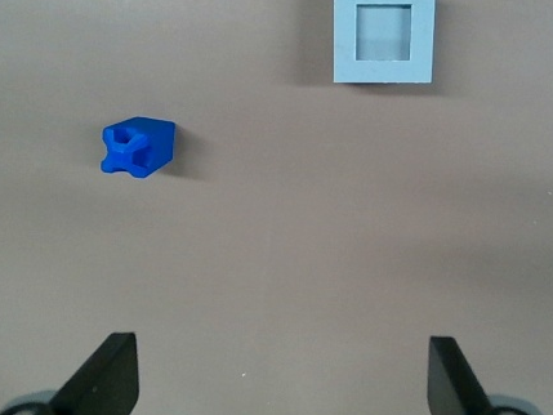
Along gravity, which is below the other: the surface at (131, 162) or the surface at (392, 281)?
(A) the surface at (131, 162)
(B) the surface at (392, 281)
B
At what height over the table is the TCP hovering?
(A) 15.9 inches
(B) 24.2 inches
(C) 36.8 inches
A
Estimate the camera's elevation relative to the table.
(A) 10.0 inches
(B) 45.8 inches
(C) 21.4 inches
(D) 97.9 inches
C
